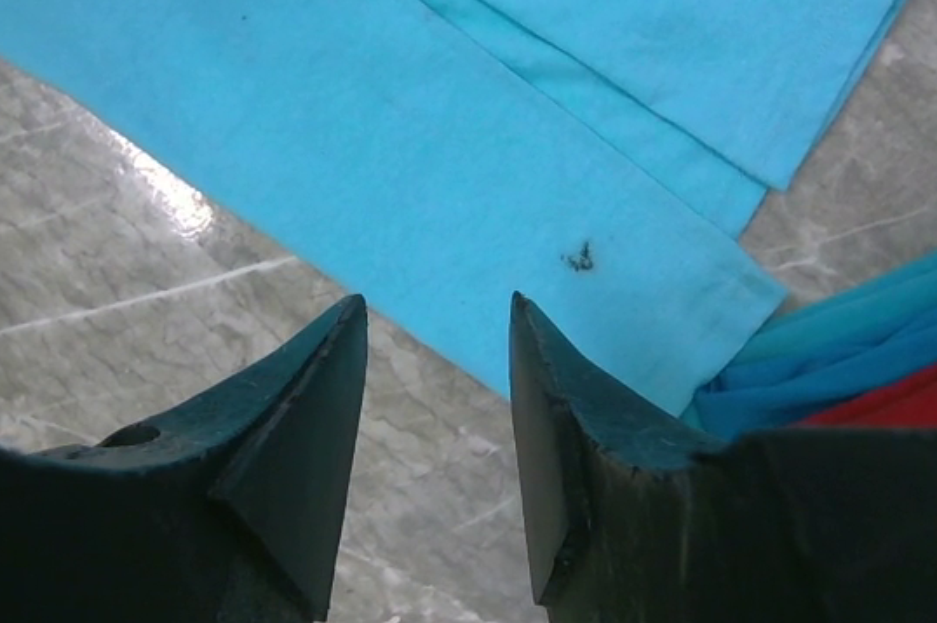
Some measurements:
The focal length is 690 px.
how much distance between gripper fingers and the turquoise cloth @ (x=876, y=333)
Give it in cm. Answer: 18.1 cm.
